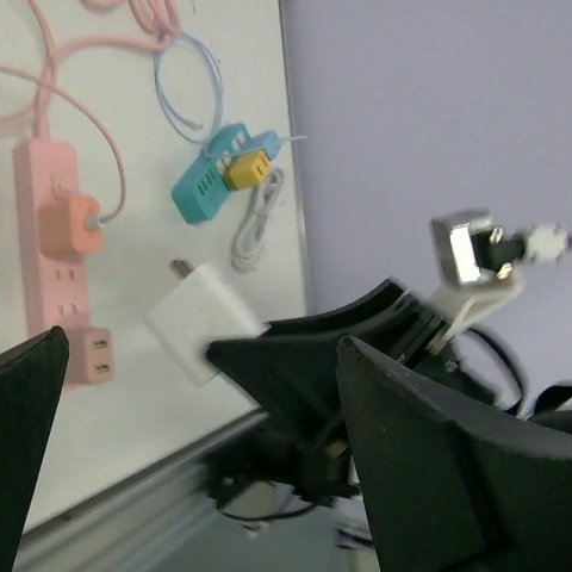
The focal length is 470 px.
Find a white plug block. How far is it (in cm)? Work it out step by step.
Location: (204, 310)
Edges: (170, 353), (238, 293)
Size in pixels = √((238 - 170)² + (353 - 293)²) = 91 px
Actual size ≈ 5.5 cm
Distance = focal length · actual size / size in pixels = 470 · 5.5 / 91 = 28.4 cm
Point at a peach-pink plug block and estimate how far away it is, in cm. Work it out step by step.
Location: (53, 213)
Edges: (52, 140), (73, 381)
Size in pixels = √((73 - 52)² + (381 - 140)²) = 242 px
Actual size ≈ 19.1 cm
Distance = focal length · actual size / size in pixels = 470 · 19.1 / 242 = 37.1 cm
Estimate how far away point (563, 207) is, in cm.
63.7
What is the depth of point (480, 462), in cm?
6.8
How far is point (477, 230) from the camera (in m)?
0.241
